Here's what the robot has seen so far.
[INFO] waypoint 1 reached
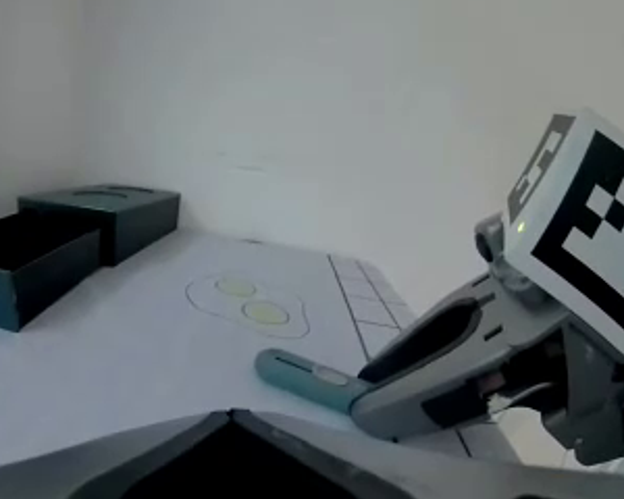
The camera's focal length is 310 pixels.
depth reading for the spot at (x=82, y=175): 49.0 cm
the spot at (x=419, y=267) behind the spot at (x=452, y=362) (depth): 44.1 cm
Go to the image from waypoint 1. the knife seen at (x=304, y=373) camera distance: 19.5 cm
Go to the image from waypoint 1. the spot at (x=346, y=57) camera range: 50.4 cm
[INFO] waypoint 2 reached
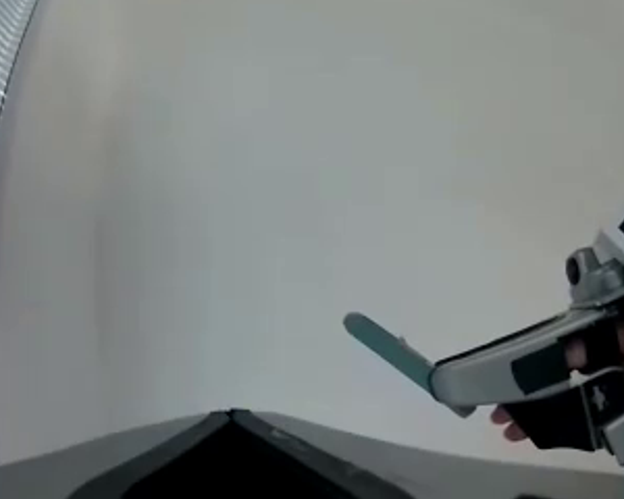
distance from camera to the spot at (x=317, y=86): 68.7 cm
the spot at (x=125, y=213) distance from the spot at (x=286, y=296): 39.6 cm
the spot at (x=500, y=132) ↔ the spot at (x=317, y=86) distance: 41.9 cm
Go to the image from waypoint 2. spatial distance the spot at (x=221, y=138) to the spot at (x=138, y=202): 23.4 cm
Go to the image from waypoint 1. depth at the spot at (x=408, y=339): 20.6 cm
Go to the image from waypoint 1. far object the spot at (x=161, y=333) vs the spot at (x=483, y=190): the spot at (x=483, y=190)
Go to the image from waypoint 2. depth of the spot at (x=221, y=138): 65.0 cm
